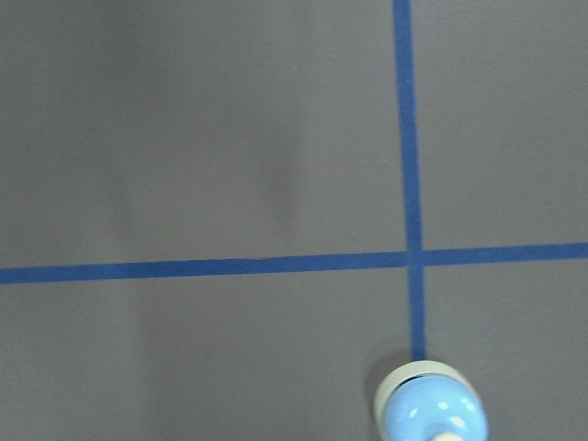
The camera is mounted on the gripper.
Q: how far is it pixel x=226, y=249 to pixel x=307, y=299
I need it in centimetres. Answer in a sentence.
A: Going straight from pixel x=226, y=249 to pixel x=307, y=299 covers 5.9cm.
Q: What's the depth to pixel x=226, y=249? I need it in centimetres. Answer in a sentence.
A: Seen from the camera, pixel x=226, y=249 lies at a depth of 25.9cm.
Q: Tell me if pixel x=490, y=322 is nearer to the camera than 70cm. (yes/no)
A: yes
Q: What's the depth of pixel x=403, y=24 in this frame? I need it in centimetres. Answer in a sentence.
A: Along the camera's viewing axis, pixel x=403, y=24 is 23.6cm out.
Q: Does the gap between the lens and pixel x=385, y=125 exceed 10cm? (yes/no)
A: yes
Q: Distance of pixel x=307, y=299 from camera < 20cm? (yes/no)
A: no
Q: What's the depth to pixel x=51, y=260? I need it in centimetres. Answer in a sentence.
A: In camera coordinates, pixel x=51, y=260 has a depth of 26.0cm.
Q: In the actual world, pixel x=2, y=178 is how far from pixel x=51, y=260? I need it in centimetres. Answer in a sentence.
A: Pixel x=2, y=178 and pixel x=51, y=260 sit about 5.6cm from each other.
